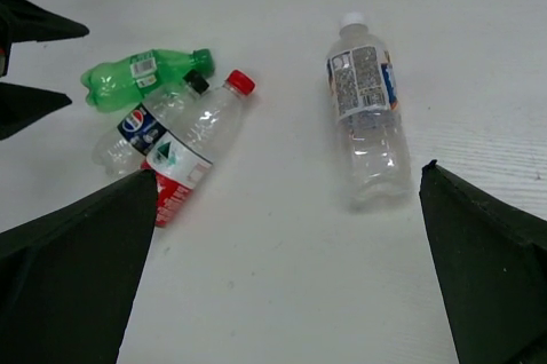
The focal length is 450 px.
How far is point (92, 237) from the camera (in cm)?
10.3
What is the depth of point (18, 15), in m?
0.393
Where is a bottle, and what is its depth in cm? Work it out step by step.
Pixel: (117, 85)
Edge pixels: (87, 93), (210, 52)
Apparent size = √((210 - 87)² + (93 - 52)²) = 130 px
Physical size ≈ 15.8 cm
Distance from the camera = focal length × physical size / apparent size = 450 × 15.8 / 130 = 54.7 cm
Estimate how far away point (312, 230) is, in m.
0.465
